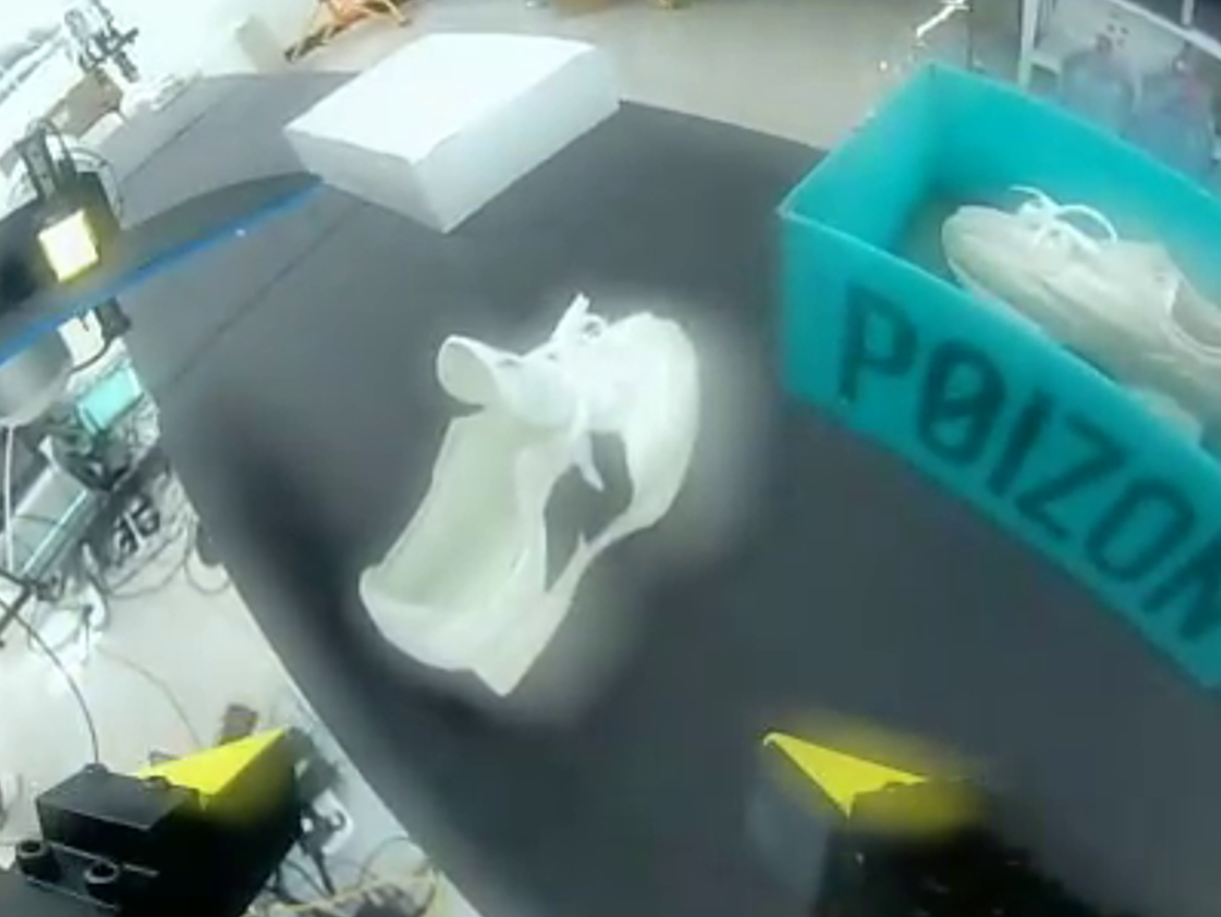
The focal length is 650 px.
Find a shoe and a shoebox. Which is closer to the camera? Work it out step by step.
Shoe: pixel (572, 449), depth: about 36.7 cm
Shoebox: pixel (464, 111), depth: about 60.5 cm
Comparison: 36.7 < 60.5
Closer: shoe
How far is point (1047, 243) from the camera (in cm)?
33.0
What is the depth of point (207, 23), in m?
2.993
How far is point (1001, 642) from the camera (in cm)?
31.4
